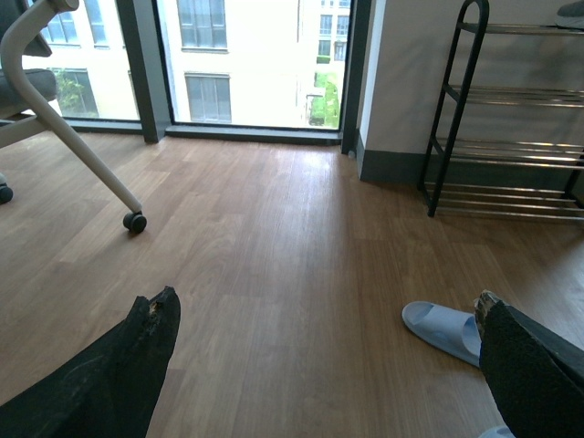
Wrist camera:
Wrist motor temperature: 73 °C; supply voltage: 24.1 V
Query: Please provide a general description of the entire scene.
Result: The photo shows an indoor room with a wood-look floor and tall windows facing a pale building. A piece of wheeled furniture stands on the left, a dark rack stands on the right, and pale blue footwear lies on the floor. Two black gripper jaws extend into the view from the lower left and lower right.
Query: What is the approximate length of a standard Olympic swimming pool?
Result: 50 metres
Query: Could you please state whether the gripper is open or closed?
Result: The gripper is open, with its two jaws set well apart.
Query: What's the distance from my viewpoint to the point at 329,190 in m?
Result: 1.212 m
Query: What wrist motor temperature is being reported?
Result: 73 °C
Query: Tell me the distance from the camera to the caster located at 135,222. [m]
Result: 0.981 m
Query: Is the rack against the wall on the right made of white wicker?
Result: No, the rack has a dark frame with shelves made of bars.
